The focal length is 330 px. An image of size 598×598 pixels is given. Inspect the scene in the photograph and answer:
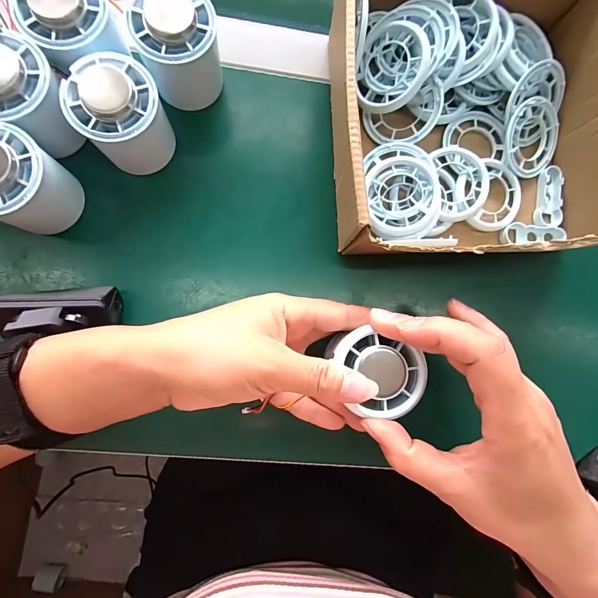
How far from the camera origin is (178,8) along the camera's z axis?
0.666ft

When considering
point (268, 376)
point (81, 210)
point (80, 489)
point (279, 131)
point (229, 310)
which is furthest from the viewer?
point (80, 489)

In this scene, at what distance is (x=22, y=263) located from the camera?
0.237 metres

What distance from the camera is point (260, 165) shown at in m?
0.264

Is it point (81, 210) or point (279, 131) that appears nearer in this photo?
point (81, 210)

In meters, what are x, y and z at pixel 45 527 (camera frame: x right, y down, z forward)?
(-0.632, 0.571, 0.829)

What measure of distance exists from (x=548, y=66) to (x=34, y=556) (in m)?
1.307

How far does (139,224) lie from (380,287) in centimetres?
19.0

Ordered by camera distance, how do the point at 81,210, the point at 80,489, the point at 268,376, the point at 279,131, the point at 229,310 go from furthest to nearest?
the point at 80,489 > the point at 279,131 > the point at 81,210 > the point at 229,310 > the point at 268,376

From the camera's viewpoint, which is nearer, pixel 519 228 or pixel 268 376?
pixel 268 376

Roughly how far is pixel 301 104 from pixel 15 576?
1.213 metres

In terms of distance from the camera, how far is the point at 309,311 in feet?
0.680

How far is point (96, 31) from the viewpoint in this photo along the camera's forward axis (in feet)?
0.671

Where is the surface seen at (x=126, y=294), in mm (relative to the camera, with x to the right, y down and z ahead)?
(-125, -3, 242)

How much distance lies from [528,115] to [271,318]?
253 millimetres

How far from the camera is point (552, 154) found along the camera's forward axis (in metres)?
0.275

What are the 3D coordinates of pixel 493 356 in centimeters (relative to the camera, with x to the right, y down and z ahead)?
(9.1, 2.7, 15.6)

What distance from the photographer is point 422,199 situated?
24.5 cm

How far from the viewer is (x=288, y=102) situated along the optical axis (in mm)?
267

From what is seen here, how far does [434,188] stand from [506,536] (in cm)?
21.5

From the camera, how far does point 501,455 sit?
0.527ft

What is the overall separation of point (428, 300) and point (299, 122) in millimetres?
177

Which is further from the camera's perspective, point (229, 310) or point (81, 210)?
point (81, 210)
